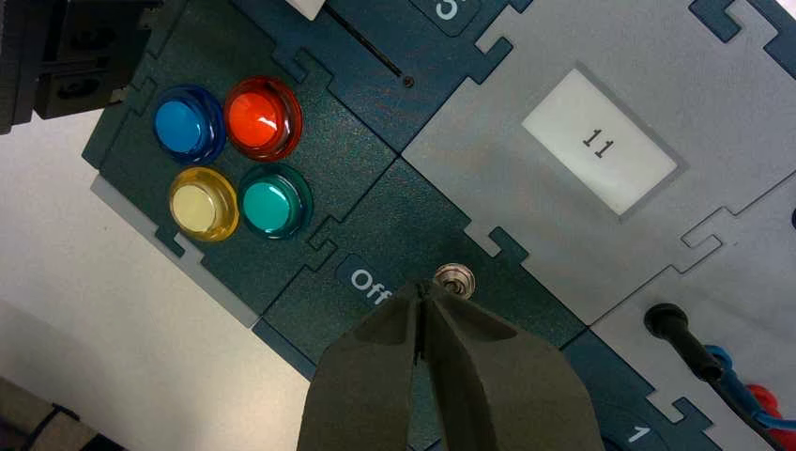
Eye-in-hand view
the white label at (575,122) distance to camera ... 13.4 centimeters.
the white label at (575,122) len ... 4.7 centimeters.
